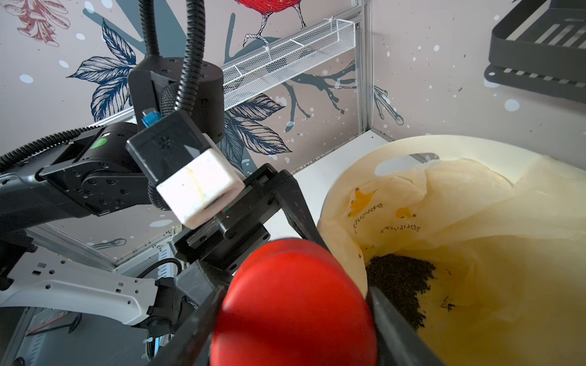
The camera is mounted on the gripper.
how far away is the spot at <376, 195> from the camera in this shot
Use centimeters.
roughly 34.1cm

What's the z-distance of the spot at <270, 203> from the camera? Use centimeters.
roughly 17.6cm

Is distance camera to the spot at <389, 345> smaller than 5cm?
no

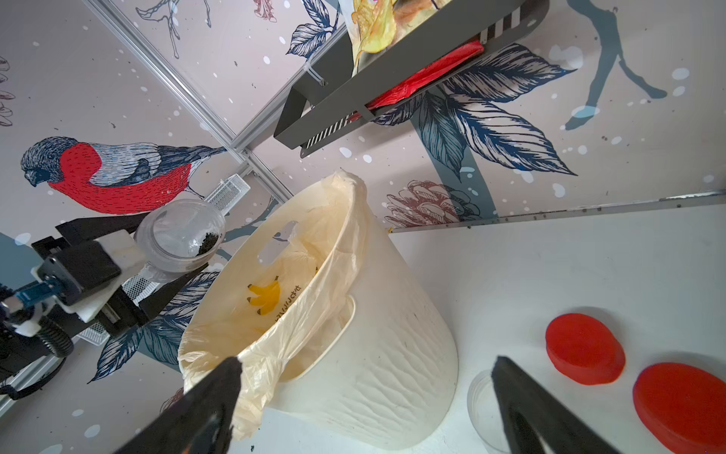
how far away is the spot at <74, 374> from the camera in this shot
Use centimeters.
roughly 54.9cm

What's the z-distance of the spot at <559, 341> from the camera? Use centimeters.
roughly 30.9cm

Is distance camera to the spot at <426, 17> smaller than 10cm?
no

